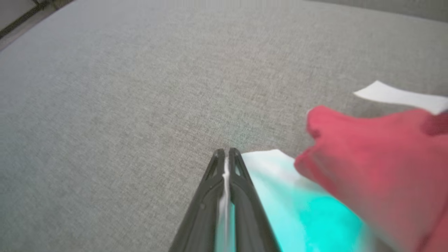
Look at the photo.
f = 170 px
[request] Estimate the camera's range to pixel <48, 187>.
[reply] 116 mm.
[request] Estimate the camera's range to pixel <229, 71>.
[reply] 143 mm.
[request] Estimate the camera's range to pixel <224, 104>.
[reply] 125 mm.
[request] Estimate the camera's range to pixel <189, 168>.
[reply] 103 mm.
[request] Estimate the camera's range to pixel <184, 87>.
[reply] 141 mm.
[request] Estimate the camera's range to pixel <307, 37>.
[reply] 154 mm.
